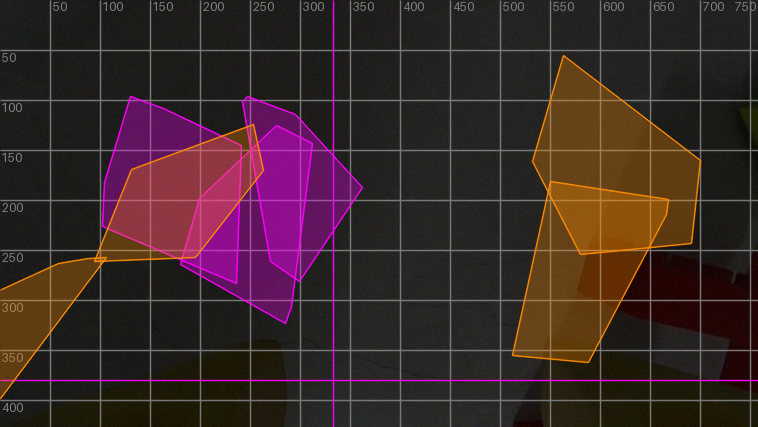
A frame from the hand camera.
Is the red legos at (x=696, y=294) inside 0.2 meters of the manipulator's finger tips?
Yes
